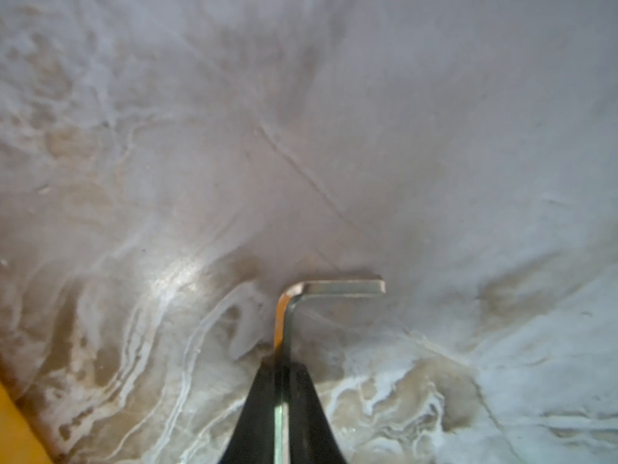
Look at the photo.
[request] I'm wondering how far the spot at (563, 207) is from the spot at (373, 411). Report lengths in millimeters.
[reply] 90 millimeters
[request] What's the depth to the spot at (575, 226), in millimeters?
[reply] About 82 millimeters from the camera.
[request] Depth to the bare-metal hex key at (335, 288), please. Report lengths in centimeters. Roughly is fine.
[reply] It's roughly 8 centimeters from the lens.
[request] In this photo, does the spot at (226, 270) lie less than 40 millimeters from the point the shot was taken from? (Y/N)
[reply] N.
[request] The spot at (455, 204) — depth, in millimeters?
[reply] It's 76 millimeters away.
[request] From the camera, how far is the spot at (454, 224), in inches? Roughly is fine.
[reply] That's 3 inches.
